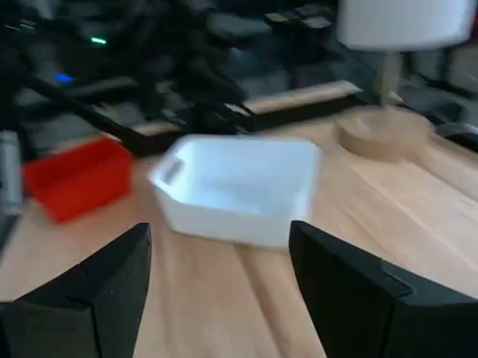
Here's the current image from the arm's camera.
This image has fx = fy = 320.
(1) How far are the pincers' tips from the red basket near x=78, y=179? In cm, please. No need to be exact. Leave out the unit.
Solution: 41
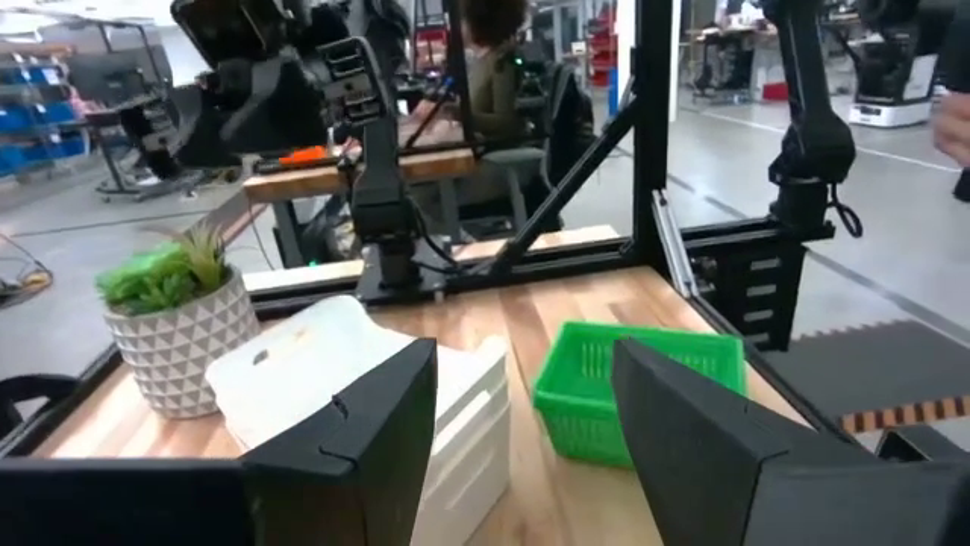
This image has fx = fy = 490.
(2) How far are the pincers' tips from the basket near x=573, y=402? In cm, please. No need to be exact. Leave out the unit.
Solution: 28
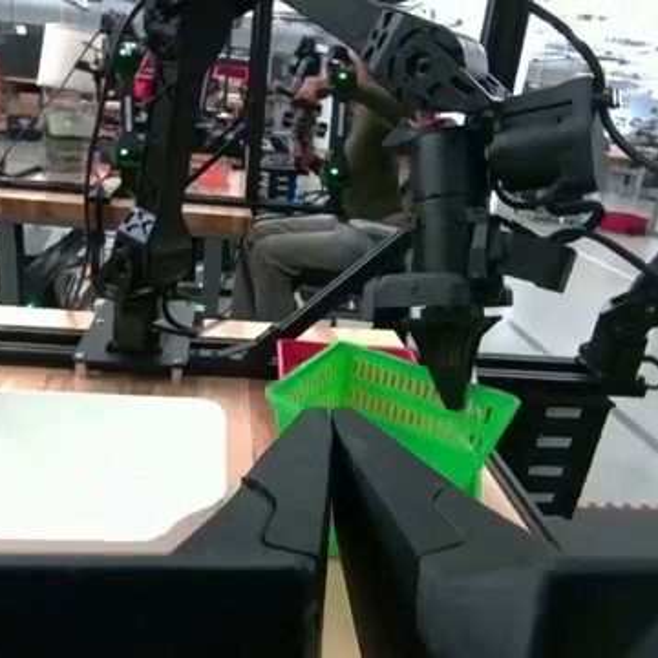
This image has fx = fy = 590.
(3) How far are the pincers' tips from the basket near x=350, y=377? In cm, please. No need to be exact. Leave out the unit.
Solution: 44
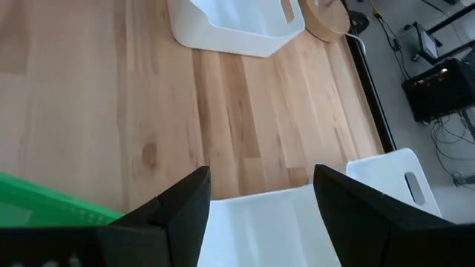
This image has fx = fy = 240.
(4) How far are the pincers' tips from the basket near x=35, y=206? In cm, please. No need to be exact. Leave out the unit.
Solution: 20
